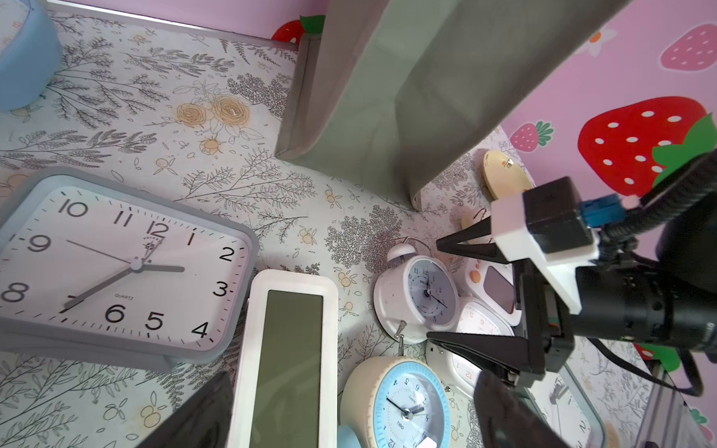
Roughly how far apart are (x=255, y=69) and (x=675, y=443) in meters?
0.853

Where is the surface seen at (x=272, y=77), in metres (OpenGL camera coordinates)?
(-0.116, 0.184, -0.366)

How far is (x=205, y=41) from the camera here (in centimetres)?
33.9

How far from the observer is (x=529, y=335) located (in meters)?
0.195

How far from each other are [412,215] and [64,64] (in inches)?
15.51

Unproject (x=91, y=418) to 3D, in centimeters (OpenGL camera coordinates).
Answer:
(-17.2, -11.7, -17.1)

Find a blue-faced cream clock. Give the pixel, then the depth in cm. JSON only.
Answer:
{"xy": [401, 408], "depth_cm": 22.9}

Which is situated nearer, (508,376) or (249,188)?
(508,376)

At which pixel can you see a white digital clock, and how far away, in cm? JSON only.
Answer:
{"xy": [285, 366], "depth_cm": 18.9}

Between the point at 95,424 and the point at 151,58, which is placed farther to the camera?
the point at 151,58

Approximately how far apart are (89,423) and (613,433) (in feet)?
2.024

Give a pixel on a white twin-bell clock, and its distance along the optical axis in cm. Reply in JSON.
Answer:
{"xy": [419, 296], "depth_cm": 27.6}

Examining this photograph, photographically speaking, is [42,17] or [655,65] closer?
[42,17]

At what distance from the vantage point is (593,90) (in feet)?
1.800

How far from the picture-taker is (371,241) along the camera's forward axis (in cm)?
32.9

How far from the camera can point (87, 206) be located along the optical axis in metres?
0.214

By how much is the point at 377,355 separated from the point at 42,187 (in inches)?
12.12

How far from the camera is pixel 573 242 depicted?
0.164 m

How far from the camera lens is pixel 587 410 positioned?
0.343 meters

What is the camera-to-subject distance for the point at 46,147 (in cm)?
22.0
